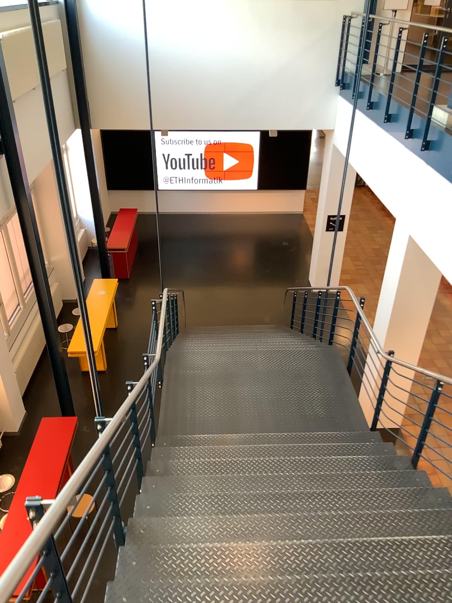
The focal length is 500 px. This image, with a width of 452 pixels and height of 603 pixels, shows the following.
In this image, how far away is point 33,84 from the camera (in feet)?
6.03

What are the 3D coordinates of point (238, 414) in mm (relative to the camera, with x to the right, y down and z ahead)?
(126, 1186, 4969)

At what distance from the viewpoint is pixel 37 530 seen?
1274 mm

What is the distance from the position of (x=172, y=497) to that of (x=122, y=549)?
687 mm

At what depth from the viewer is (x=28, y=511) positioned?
1.50 meters

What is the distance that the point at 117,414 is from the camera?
2.49 metres

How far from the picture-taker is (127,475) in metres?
3.31

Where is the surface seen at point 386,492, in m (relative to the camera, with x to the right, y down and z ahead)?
(1.12, 1.37, 3.49)

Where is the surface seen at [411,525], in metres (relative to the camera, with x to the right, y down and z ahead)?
(1.12, 1.38, 3.00)

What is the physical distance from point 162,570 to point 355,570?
38.7 inches

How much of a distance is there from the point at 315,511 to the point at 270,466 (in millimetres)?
800

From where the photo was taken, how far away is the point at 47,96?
1.89 meters

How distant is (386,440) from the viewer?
15.2 ft

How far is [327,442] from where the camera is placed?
4.51m

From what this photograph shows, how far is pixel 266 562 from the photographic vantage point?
2.59m
